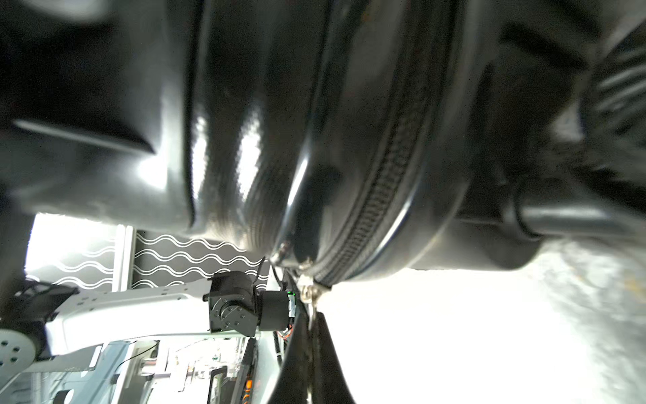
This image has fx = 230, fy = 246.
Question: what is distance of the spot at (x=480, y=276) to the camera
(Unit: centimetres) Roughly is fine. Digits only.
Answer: 13

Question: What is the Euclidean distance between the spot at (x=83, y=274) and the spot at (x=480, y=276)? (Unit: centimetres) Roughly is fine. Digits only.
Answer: 102

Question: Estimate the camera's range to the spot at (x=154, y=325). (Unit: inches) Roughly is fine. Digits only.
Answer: 12

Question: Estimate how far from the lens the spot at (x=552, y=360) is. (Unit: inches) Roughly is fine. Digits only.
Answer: 4

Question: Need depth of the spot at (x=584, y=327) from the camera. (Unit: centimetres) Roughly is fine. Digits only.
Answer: 9

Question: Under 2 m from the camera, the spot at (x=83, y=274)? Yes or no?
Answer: Yes

